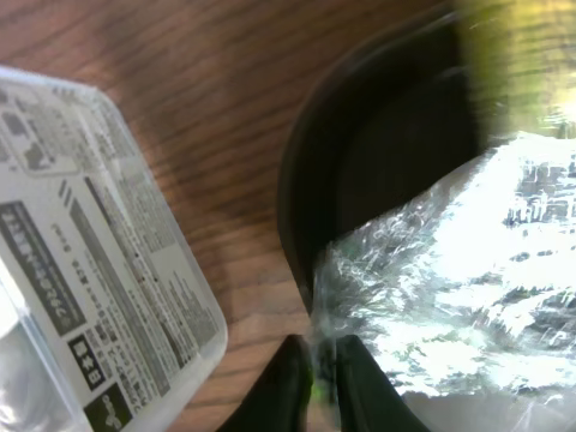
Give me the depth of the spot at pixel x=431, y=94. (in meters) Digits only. 0.108
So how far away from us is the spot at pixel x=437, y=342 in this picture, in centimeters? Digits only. 10.3
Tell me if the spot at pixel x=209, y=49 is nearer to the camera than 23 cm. yes
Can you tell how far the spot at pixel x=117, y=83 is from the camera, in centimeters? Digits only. 14.1
